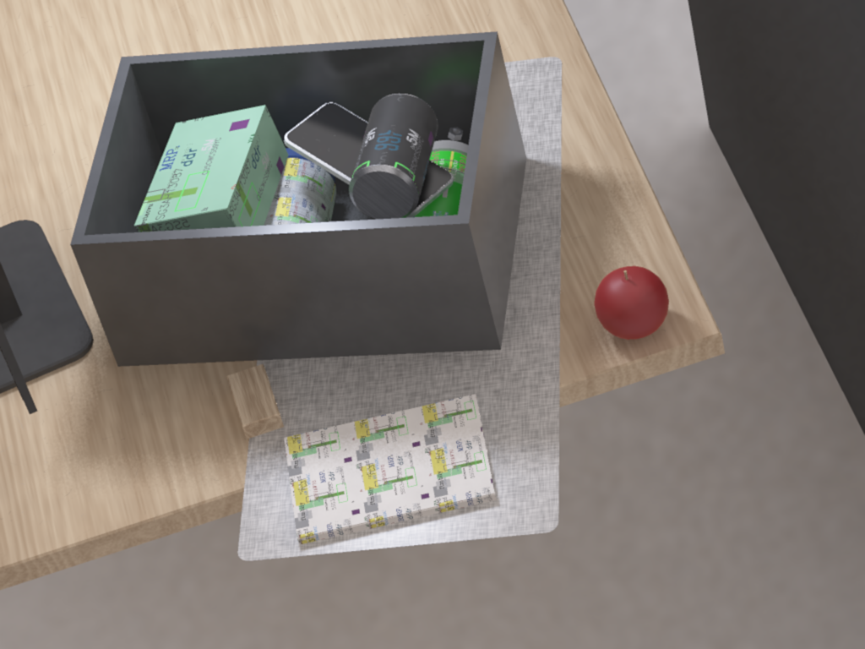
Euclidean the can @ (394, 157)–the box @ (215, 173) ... 0.2 m
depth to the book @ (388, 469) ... 2.8 m
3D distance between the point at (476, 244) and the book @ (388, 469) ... 0.2 m
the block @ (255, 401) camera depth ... 2.8 m
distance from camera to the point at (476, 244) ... 2.8 m
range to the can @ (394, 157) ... 2.8 m
